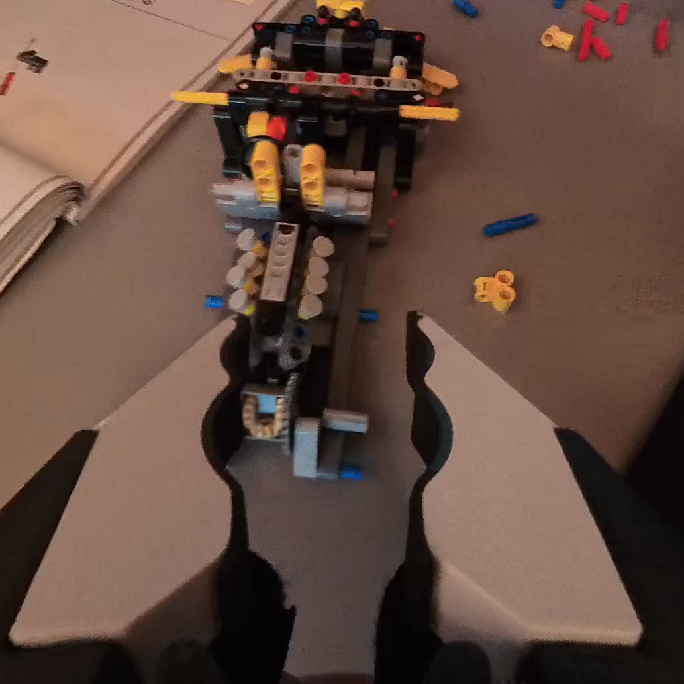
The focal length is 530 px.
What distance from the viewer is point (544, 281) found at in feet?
0.761

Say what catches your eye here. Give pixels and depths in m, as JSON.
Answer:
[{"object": "lego model", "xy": [316, 215], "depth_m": 0.204}, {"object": "tabletop", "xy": [593, 159], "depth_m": 0.266}, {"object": "yellow connector", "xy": [496, 292], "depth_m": 0.220}, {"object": "blue pin", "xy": [512, 226], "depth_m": 0.241}]

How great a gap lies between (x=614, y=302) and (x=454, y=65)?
0.525 ft

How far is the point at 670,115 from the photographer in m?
0.280

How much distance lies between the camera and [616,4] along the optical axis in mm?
324

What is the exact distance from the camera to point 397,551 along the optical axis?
0.180m

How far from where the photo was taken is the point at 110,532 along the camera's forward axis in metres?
0.072

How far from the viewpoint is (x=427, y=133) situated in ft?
0.822

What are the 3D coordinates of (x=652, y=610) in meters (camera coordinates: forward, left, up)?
(0.064, -0.038, -0.033)

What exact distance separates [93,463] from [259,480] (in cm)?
11.2

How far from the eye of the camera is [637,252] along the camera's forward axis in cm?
23.9

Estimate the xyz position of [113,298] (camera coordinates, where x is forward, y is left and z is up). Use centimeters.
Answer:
(22.8, 9.8, 1.8)

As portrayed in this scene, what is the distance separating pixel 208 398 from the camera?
9.9 centimetres
